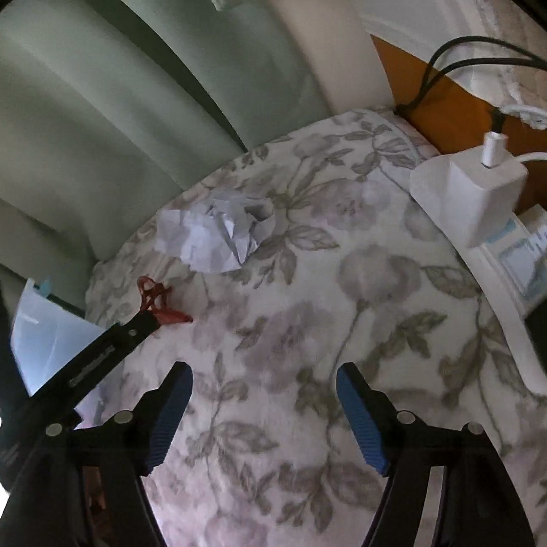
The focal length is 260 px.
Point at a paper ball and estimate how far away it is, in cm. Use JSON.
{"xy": [215, 236], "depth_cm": 20.5}
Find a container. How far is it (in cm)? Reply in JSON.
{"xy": [47, 333], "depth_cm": 22.1}
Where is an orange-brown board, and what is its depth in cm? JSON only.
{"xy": [438, 114], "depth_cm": 13.7}
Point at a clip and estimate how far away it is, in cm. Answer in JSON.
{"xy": [156, 301], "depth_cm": 29.8}
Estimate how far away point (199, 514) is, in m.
0.165
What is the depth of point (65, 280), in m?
0.443
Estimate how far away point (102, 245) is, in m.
0.443
